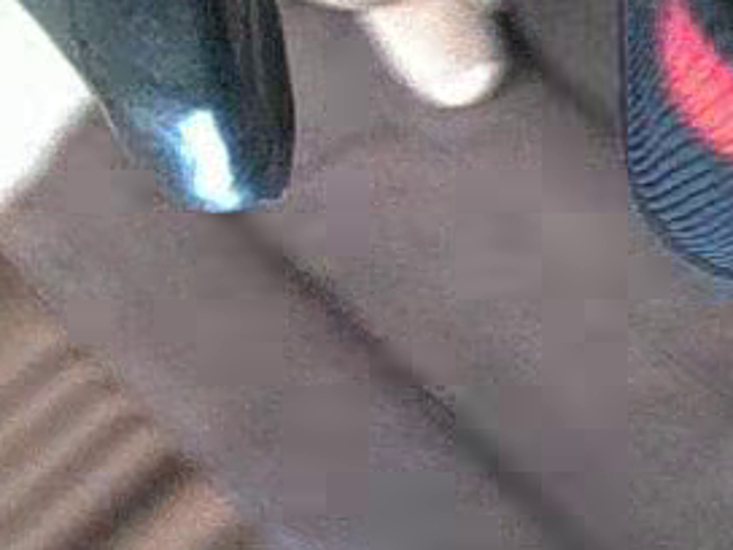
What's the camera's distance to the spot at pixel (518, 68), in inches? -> 31.5 inches.
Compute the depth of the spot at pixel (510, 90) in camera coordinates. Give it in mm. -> 795 millimetres.
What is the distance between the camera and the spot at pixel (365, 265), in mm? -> 831 millimetres.
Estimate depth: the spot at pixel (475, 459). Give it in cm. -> 80.3 centimetres.
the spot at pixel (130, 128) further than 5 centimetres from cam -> Yes.
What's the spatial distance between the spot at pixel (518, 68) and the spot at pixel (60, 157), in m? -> 0.392 metres.
